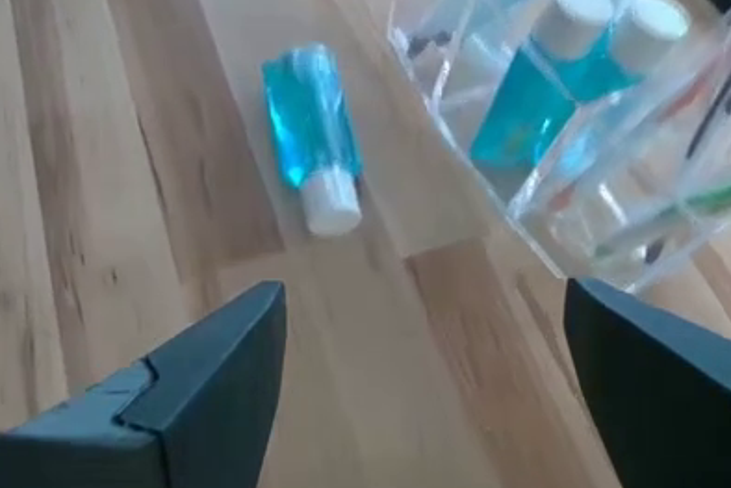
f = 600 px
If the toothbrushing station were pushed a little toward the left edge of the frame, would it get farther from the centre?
no
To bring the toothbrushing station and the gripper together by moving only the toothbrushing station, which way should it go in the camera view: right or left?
left
